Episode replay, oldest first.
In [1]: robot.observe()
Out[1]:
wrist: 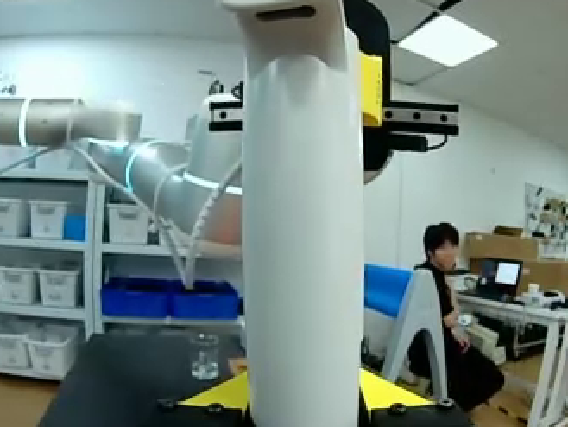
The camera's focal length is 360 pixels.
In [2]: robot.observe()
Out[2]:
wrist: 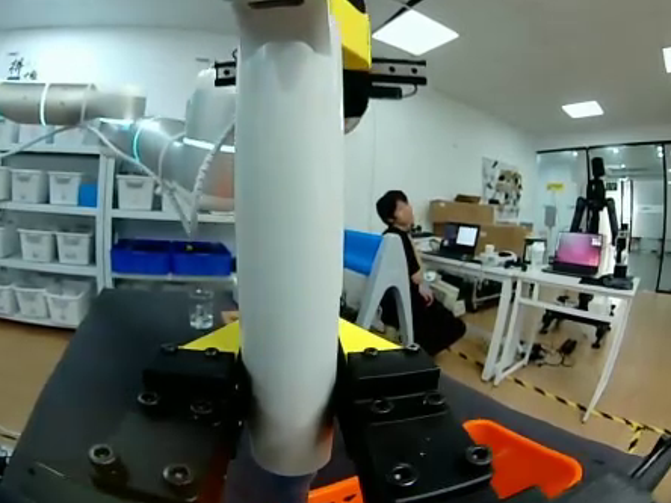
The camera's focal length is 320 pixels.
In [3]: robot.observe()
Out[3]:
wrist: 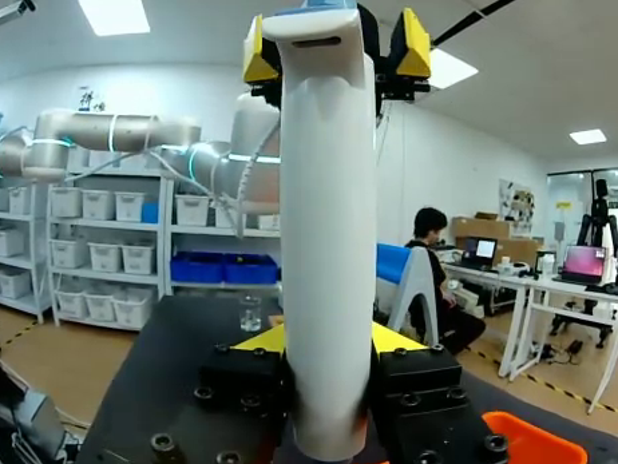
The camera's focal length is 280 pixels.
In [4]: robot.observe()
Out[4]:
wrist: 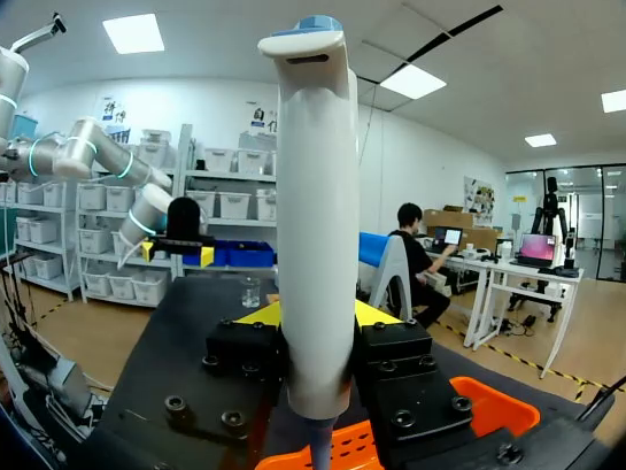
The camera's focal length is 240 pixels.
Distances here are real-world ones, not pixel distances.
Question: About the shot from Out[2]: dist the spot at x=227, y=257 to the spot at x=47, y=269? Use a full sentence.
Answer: The vector from the spot at x=227, y=257 to the spot at x=47, y=269 has a length of 1.34 metres.

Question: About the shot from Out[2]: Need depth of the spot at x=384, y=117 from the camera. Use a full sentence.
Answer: Looking through the camera, the spot at x=384, y=117 is about 3.25 metres away.

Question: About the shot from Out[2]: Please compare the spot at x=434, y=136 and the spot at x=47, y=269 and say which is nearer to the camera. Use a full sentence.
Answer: Between the spot at x=434, y=136 and the spot at x=47, y=269, the one closer to the camera is the spot at x=47, y=269.

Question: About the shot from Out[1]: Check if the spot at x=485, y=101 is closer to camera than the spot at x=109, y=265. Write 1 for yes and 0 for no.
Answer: 0

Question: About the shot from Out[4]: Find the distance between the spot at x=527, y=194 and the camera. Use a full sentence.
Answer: Seen from the camera, the spot at x=527, y=194 lies at a depth of 3.89 metres.

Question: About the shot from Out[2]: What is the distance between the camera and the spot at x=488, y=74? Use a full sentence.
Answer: The distance from the camera to the spot at x=488, y=74 comes out to 2.91 metres.

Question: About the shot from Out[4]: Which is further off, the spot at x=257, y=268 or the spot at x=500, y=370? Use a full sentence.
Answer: Of the two, the spot at x=257, y=268 and the spot at x=500, y=370, the farther is the spot at x=257, y=268.

